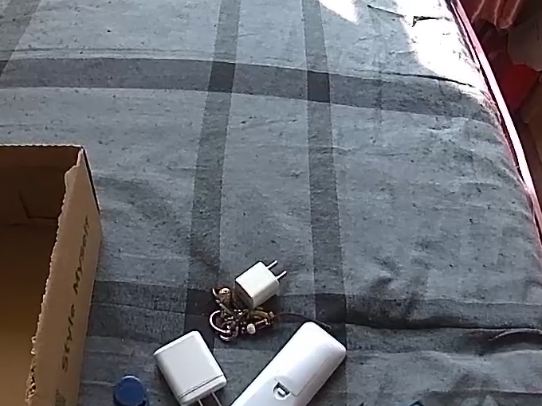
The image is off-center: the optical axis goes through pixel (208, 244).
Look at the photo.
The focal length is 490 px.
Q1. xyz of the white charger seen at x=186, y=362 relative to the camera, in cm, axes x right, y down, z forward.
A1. (-1.3, 8.0, 38.9)

